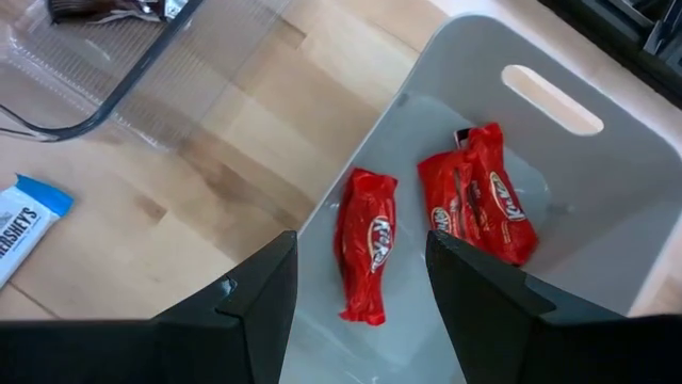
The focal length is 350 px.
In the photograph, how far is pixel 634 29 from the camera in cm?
23.3

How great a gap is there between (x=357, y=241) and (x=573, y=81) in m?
0.132

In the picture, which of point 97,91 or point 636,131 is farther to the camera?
point 97,91

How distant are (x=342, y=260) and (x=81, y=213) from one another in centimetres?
16.0

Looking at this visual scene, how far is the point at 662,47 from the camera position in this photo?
0.220 m

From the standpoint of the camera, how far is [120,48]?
8.62 inches

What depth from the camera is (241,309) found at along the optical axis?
6.0cm

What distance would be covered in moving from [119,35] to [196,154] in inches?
3.51

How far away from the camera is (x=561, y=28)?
248 millimetres

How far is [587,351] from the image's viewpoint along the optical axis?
0.049 metres

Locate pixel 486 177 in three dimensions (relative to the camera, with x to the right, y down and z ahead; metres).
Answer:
(0.086, -0.008, 0.205)

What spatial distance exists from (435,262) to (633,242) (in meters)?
0.126

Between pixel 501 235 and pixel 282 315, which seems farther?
pixel 501 235

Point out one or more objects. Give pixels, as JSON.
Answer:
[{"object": "grey bin", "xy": [554, 91]}]

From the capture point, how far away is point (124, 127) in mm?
216

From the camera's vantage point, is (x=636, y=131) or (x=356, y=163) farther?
(x=356, y=163)

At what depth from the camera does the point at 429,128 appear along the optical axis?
0.227 metres

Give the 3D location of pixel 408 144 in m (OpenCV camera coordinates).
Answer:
(0.044, -0.030, 0.225)
